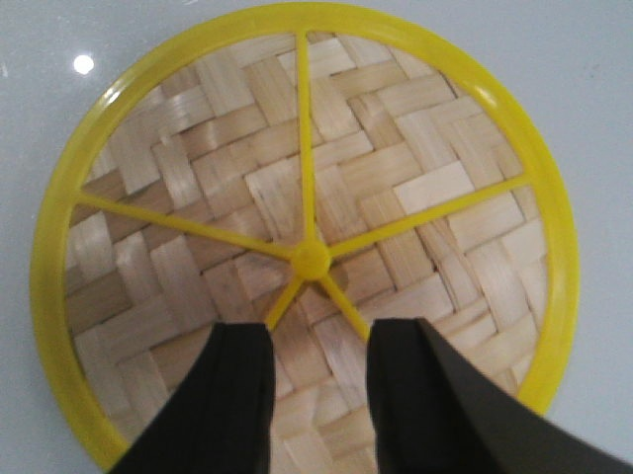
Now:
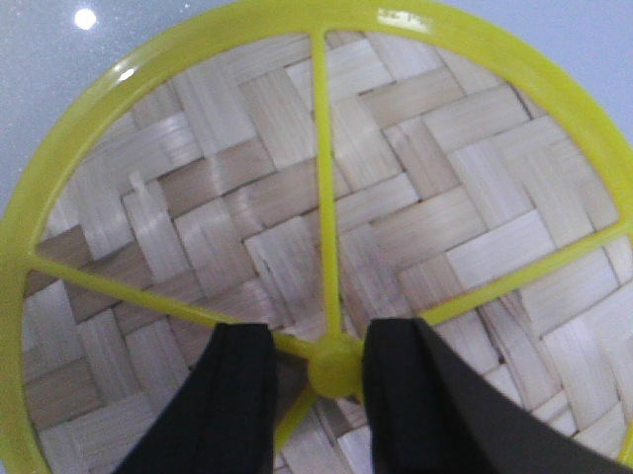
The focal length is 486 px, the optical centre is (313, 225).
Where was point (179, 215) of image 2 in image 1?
[195, 159]
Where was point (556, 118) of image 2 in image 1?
[476, 98]
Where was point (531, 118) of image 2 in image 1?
[456, 97]
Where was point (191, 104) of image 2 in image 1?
[205, 80]
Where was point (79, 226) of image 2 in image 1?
[117, 169]
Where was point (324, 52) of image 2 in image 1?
[306, 46]
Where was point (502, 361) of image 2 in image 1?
[436, 270]
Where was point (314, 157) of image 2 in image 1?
[296, 117]
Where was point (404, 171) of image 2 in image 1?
[362, 129]
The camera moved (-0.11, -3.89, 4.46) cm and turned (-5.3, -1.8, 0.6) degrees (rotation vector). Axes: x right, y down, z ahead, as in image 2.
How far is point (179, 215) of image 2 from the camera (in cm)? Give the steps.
Match in image 1: (195, 159)
Lens distortion: small
With the camera's turn undone = (195, 159) rotated by (5.3, 1.8, -0.6) degrees = (208, 114)
Shift in y = 114 - 215 = -101 px
Pixels from centre = 114 - 225 = -111 px
Depth = (focal length * move down - pixels from centre * move ahead) / shift = (486 * (-3.89) - (-111) * 4.46) / (-101) = (-1890.54 - (-495.06)) / (-101) = -1395.48 / (-101) = 13.8 cm
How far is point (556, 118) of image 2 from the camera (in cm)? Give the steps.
Match in image 1: (476, 98)
Lens distortion: small
With the camera's turn undone = (476, 98) rotated by (5.3, 1.8, -0.6) degrees = (497, 45)
Shift in y = 45 - 118 = -73 px
Pixels from centre = 45 - 225 = -180 px
Depth = (focal length * move down - pixels from centre * move ahead) / shift = (486 * (-3.89) - (-180) * 4.46) / (-73) = (-1890.54 - (-802.8)) / (-73) = -1087.74 / (-73) = 14.9 cm
